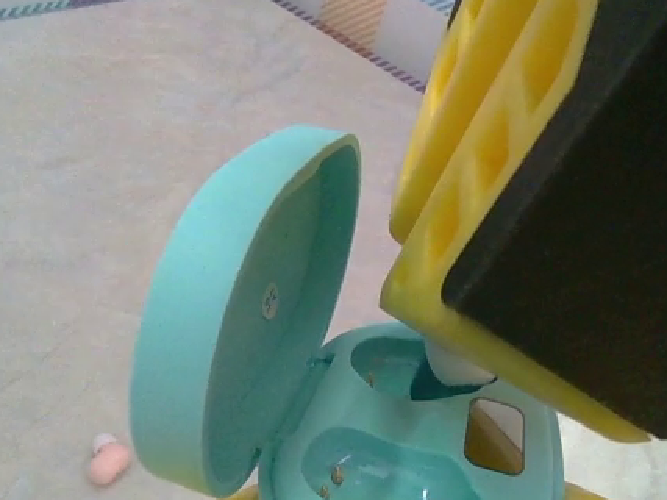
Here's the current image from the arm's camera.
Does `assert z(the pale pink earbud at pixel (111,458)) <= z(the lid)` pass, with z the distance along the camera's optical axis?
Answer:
no
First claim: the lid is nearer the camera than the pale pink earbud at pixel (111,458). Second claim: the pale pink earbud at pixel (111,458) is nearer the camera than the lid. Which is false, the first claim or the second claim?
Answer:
the second claim
